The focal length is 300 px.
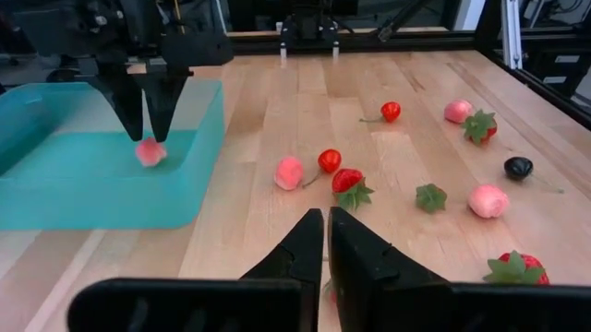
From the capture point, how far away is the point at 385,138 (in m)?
0.38

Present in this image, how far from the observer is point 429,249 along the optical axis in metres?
0.24

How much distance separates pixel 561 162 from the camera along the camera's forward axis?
0.33 meters

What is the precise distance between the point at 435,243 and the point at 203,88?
0.991ft

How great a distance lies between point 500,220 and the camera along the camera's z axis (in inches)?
10.51

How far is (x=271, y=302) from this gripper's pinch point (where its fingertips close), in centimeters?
7.6

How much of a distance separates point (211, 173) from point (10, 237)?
18.2cm

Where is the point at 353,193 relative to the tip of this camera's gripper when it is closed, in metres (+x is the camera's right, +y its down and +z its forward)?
(0.039, 0.003, 0.161)

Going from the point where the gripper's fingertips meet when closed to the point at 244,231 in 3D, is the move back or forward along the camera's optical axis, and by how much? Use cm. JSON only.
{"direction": "forward", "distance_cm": 15.4}

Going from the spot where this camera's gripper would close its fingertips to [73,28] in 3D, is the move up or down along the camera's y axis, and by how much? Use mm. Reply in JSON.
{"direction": "up", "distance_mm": 125}

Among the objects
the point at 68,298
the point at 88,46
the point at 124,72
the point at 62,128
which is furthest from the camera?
the point at 62,128

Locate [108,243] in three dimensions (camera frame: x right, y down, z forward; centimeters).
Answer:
(-16.5, 6.5, 25.7)

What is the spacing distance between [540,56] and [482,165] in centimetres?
47.7

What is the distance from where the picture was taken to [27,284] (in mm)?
228

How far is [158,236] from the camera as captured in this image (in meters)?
0.26

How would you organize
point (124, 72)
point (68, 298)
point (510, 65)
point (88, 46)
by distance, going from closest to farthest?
point (68, 298)
point (88, 46)
point (124, 72)
point (510, 65)

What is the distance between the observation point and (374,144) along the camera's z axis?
367 millimetres

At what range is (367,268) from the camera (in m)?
0.06

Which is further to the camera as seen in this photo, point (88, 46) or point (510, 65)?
point (510, 65)

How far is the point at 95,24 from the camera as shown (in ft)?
0.74

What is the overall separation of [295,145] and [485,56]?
48.0cm

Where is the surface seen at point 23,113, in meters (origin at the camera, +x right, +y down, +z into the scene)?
(-0.338, -0.068, 0.365)

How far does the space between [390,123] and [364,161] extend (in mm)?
96

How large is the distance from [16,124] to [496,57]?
2.540ft

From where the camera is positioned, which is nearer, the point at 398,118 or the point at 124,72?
the point at 124,72

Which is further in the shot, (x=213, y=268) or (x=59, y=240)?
(x=59, y=240)

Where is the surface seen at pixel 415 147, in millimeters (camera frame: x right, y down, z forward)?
(141, -26, 359)
